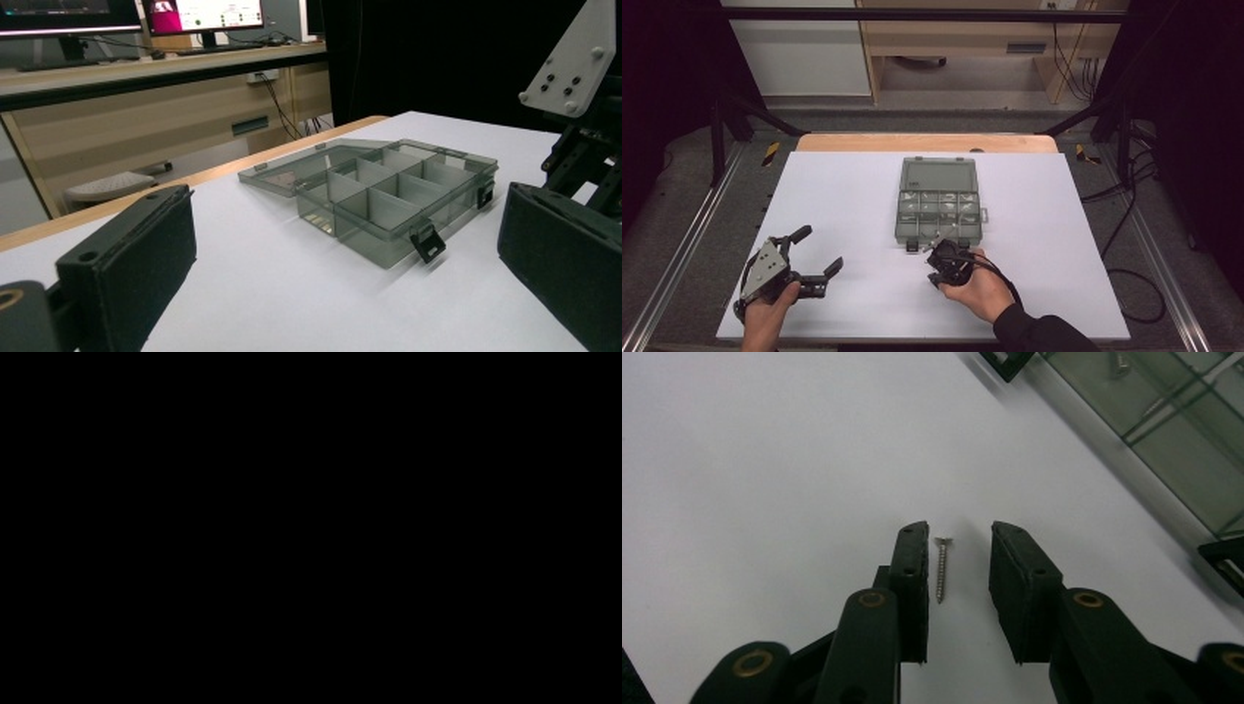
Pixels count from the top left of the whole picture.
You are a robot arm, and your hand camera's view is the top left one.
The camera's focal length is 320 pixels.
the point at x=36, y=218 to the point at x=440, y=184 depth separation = 76.4 cm
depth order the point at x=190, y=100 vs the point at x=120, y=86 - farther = the point at x=190, y=100
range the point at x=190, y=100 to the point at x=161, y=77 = 25.0 cm
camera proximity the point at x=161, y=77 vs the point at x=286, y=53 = the point at x=161, y=77
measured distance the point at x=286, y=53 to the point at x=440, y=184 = 122.2 cm
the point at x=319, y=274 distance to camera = 26.9 cm
